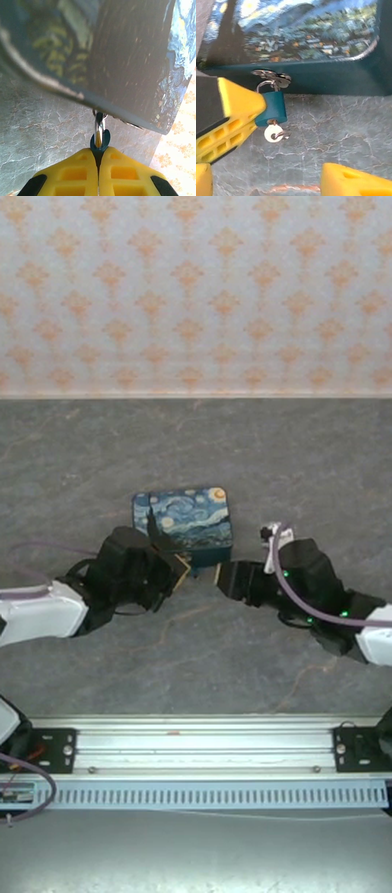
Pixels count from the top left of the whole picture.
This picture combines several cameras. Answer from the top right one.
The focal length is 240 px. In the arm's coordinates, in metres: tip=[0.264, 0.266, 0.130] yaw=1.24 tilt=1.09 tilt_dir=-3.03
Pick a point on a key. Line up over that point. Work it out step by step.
Key: at (275, 134)
Spot straight below the gripper: (367, 189)
Gap right in the picture ≈ -0.045 m
Gap up in the picture ≈ 0.038 m
Picture right, in the arm's axes = (cos(yaw), sin(yaw)) = (cos(1.24), sin(1.24)) = (0.325, 0.946)
Picture up, in the arm's axes = (-sin(yaw), cos(yaw)) = (-0.946, 0.325)
Move = gap right × picture right + gap up × picture up = -0.045 × (0.325, 0.946) + 0.038 × (-0.946, 0.325) = (-0.051, -0.030) m
Target = tip + move = (0.264, 0.266) + (-0.051, -0.030) = (0.213, 0.236) m
Distance to move = √((-0.051)² + (-0.030)²) = 0.059 m
Lined up already (within 0.02 m)? 0.059 ≥ 0.02, so no
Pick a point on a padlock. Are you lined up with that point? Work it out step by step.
Padlock: at (272, 106)
Spot straight below the gripper: (367, 189)
Gap right in the picture ≈ -0.044 m
Gap up in the picture ≈ 0.059 m
Picture right, in the arm's axes = (cos(yaw), sin(yaw)) = (cos(1.24), sin(1.24)) = (0.325, 0.946)
Picture up, in the arm's axes = (-sin(yaw), cos(yaw)) = (-0.946, 0.325)
Move = gap right × picture right + gap up × picture up = -0.044 × (0.325, 0.946) + 0.059 × (-0.946, 0.325) = (-0.070, -0.022) m
Target = tip + move = (0.264, 0.266) + (-0.070, -0.022) = (0.194, 0.244) m
Distance to move = √((-0.070)² + (-0.022)²) = 0.073 m
Lined up (within 0.02 m)? 0.073 ≥ 0.02, so no
